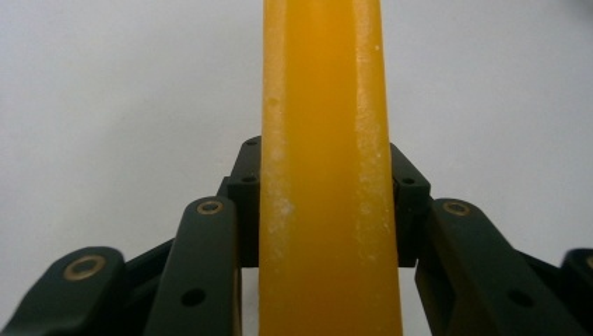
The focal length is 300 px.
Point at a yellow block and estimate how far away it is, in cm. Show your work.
Pixel: (327, 251)
Endpoints: (262, 167), (389, 167)
Size in pixels = 389 - 262 = 127 px
Physical size: about 3.2 cm
Depth = focal length * physical size / size in pixels = 300 * 3.2 / 127 = 7.6 cm
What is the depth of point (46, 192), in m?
0.16
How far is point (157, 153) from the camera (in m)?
0.17
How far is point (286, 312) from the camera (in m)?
0.07
